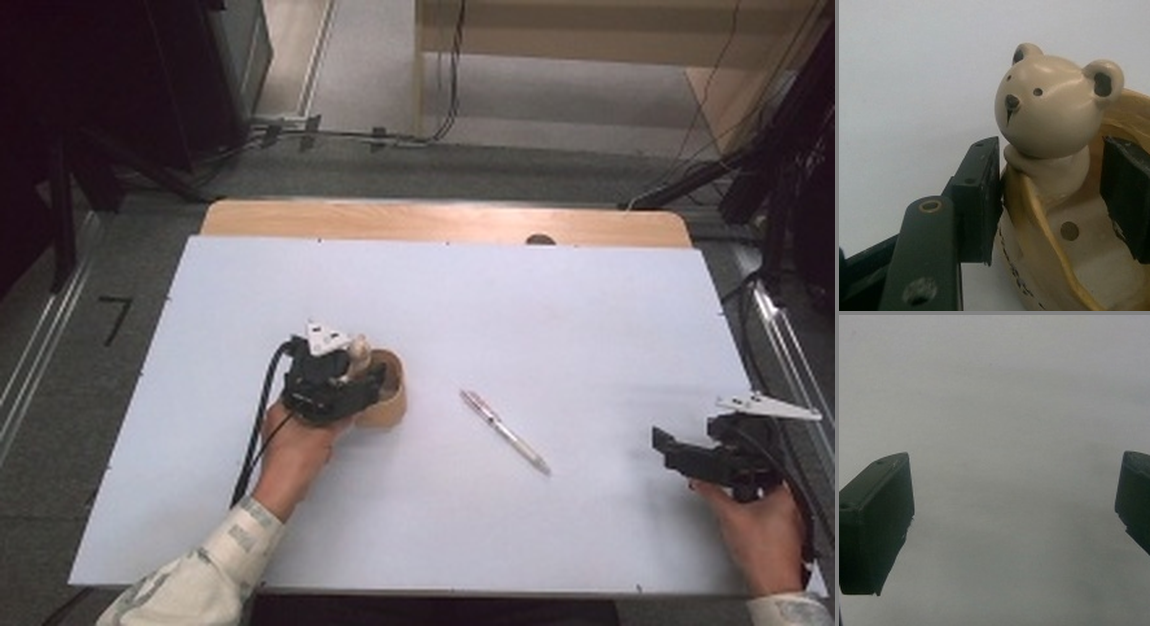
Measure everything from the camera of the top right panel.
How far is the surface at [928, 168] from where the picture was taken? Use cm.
16.6 centimetres
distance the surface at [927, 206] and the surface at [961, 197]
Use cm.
0.8 centimetres
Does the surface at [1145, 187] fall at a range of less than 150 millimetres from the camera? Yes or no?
Yes
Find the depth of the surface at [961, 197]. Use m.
0.073 metres
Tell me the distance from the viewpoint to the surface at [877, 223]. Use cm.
14.8 centimetres
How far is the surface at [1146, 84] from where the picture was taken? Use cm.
21.2 centimetres
